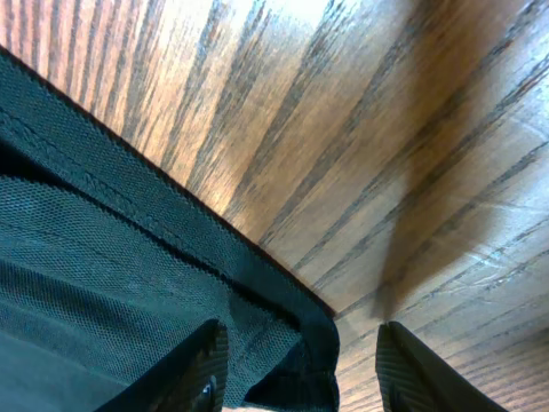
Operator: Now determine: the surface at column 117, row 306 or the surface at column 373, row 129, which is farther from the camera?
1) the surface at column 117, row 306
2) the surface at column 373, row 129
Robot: 1)
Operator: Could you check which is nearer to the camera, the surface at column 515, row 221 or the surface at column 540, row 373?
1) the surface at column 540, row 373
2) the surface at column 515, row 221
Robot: 2)
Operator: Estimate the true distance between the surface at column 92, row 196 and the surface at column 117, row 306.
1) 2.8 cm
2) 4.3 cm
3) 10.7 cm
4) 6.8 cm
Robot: 2)
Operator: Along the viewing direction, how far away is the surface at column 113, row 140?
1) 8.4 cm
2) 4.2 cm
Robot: 1)
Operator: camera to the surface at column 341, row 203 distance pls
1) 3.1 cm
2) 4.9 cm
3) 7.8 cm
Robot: 3)
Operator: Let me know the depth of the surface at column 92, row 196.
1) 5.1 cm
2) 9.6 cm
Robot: 2)
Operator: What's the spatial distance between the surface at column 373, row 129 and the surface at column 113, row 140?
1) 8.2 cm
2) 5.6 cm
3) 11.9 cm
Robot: 2)
